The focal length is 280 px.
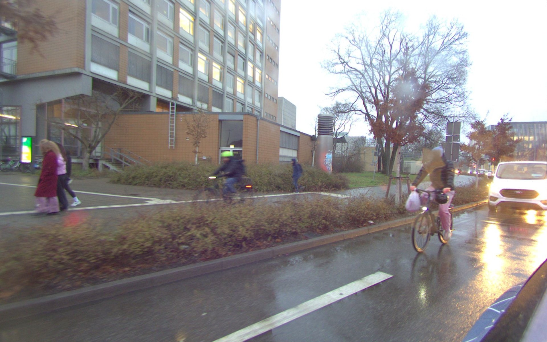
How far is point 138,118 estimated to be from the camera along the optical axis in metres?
24.3

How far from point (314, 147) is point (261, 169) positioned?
7.99m

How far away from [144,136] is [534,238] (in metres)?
25.1

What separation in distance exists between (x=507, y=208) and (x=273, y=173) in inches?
402

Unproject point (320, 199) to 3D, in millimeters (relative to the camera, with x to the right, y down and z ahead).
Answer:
(1439, 874, 8119)

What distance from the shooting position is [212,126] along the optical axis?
22.4 meters

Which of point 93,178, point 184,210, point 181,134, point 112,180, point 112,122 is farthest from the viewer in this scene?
point 181,134

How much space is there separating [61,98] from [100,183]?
11.6 m

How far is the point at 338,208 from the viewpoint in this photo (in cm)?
758

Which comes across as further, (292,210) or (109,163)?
(109,163)

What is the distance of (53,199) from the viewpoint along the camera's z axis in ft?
22.4

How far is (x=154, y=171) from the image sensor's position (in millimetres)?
15134

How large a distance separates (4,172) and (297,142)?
25.6 m

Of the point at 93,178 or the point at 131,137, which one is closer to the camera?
the point at 93,178

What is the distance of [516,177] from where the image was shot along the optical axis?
1066 cm

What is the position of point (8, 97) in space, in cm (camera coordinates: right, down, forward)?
(-2308, -602, 2503)

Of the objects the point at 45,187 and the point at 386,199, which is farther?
the point at 386,199

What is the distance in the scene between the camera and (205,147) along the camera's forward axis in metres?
22.7

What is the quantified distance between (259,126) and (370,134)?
1395cm

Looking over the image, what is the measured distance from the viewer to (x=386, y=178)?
25972 mm

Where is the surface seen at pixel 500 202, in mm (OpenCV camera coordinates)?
(8771, 1280, 10772)

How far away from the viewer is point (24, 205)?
7793 mm

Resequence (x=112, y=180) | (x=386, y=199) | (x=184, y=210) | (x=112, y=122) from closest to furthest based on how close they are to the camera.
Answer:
1. (x=184, y=210)
2. (x=386, y=199)
3. (x=112, y=180)
4. (x=112, y=122)
